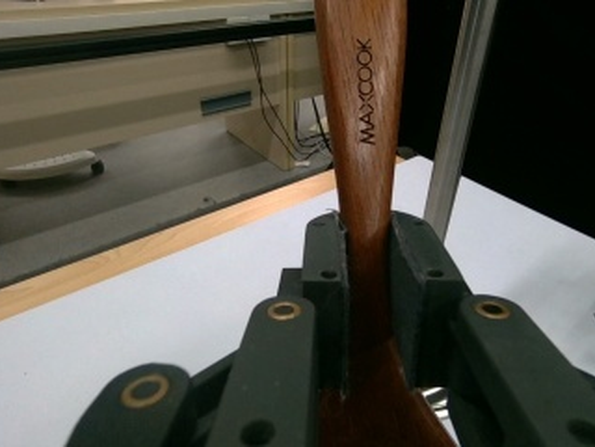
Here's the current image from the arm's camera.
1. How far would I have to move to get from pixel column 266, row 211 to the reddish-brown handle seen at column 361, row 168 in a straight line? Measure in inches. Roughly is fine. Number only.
19
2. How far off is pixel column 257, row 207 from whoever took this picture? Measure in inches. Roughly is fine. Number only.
23
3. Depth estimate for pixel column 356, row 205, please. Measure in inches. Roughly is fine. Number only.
4
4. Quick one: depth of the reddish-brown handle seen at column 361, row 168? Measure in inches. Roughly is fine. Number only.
4
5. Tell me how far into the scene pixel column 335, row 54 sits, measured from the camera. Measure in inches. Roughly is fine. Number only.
4
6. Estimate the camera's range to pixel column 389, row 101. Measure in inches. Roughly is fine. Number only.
4
